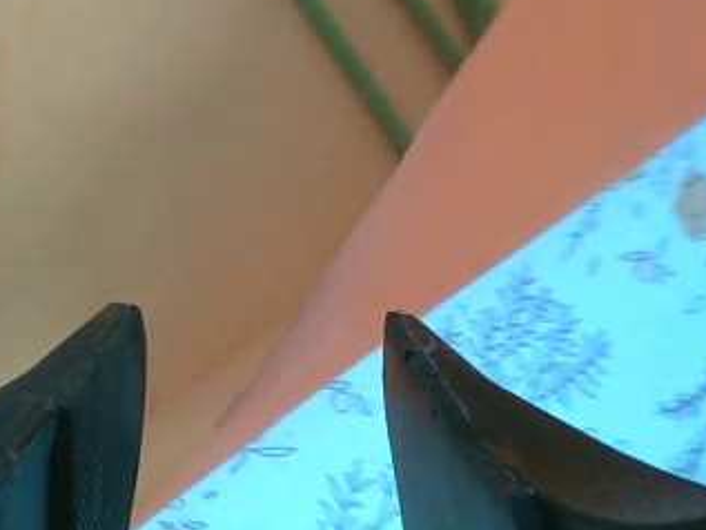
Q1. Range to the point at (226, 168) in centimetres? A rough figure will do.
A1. 22cm

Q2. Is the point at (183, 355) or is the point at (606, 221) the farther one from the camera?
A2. the point at (606, 221)

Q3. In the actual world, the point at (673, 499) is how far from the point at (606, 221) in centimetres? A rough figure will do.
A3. 22cm

